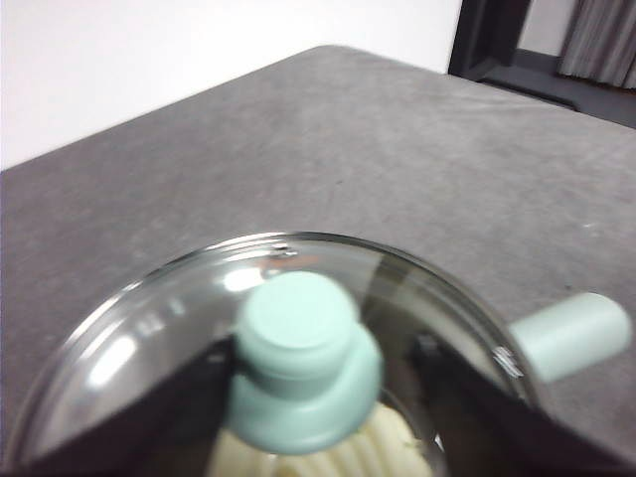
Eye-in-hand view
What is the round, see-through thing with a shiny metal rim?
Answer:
It is a glass lid for a pot or pan.
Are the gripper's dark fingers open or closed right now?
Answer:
The gripper is open, with a gap between its fingers.
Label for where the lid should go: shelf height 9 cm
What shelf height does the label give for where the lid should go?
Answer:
The label gives a shelf height of 9 cm.
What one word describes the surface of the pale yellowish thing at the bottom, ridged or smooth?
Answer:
Ridged
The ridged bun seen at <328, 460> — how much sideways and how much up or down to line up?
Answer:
left: 0 mm; down: 47 mm
